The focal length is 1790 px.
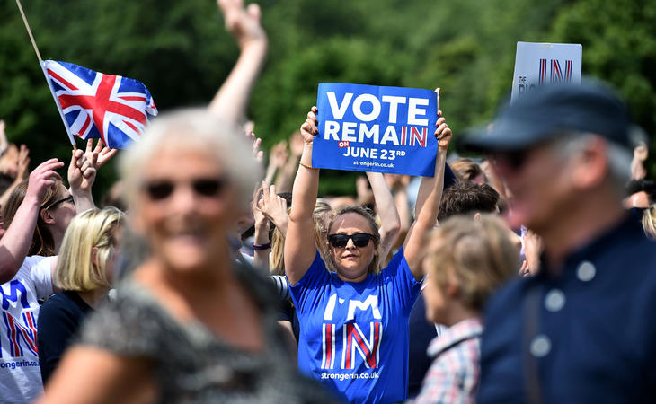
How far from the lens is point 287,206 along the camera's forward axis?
1247cm

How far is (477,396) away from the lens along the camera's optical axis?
479cm

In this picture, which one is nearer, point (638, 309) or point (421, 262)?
point (638, 309)

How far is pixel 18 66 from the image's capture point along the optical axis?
57.5m

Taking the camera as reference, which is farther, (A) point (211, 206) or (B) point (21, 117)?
(B) point (21, 117)

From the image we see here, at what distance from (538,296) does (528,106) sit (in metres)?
0.49

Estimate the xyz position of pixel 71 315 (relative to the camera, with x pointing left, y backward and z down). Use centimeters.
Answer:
(114, -795, 50)

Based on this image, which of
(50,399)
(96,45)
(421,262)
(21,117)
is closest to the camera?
(50,399)

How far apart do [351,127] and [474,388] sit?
18.7ft

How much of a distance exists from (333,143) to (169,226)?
21.3ft

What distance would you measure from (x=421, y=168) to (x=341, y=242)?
3.69 feet

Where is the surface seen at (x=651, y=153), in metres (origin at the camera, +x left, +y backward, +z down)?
(-11.70, -64.62, -1.74)

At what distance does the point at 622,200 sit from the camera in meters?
4.57

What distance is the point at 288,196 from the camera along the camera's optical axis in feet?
42.3

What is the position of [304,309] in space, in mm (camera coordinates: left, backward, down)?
(126, -9484, 569)

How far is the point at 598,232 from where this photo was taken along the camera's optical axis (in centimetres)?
448

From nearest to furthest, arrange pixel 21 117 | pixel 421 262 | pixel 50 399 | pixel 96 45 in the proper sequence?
pixel 50 399
pixel 421 262
pixel 21 117
pixel 96 45

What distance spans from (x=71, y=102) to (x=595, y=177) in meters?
8.52

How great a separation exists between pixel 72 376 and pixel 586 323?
1.26m

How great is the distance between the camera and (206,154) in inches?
164

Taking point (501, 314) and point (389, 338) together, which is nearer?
point (501, 314)

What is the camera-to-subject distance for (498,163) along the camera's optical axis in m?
4.73

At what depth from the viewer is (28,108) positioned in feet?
183
